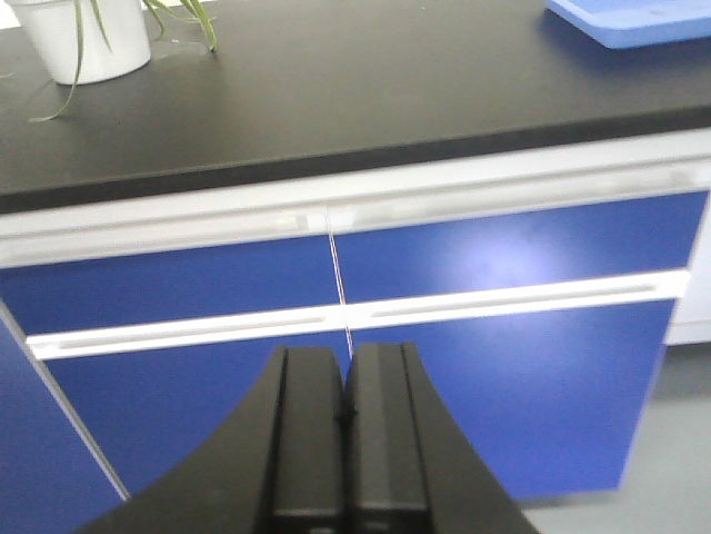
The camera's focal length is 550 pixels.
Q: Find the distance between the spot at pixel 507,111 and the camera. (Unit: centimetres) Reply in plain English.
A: Its depth is about 50.7 cm.
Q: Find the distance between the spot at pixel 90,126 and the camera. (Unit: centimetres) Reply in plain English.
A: Its depth is about 61.5 cm.
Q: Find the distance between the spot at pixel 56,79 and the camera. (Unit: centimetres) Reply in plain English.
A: Its depth is about 74.3 cm.
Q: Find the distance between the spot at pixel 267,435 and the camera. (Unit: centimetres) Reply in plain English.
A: Its depth is about 8.6 cm.
